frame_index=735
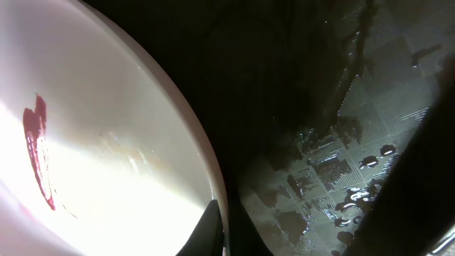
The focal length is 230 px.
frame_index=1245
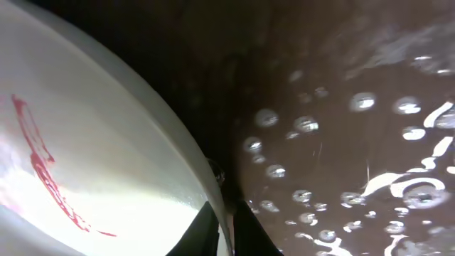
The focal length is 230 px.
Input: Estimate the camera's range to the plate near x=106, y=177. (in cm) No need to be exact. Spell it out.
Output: Eleven centimetres.
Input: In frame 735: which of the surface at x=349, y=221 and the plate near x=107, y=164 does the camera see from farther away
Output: The plate near x=107, y=164.
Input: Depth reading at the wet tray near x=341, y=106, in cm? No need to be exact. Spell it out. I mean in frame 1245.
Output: Seven centimetres.
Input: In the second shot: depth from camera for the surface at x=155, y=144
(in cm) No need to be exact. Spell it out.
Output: Nine centimetres.
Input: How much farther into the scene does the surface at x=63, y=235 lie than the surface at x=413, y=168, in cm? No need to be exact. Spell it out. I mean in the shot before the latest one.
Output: Eight centimetres.
